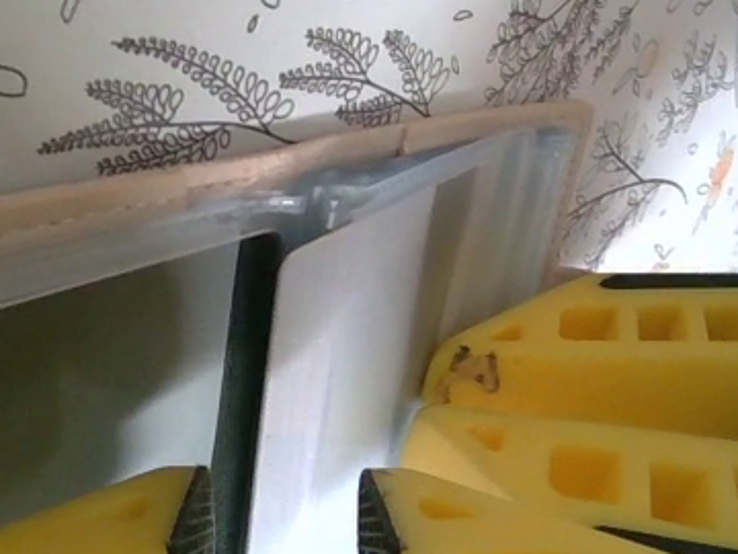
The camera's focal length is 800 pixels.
- From where the camera is, is the spot at (220, 536) the more distant one compared to the spot at (700, 185)? (Y/N)
= N.
- Please tell me the depth of the spot at (564, 212) as seen from the camera. [millimetres]
= 182
- Depth reading at the spot at (456, 195) in millimetres?
= 139
- Estimate how far from the lens the spot at (56, 91) is. [millimetres]
= 78
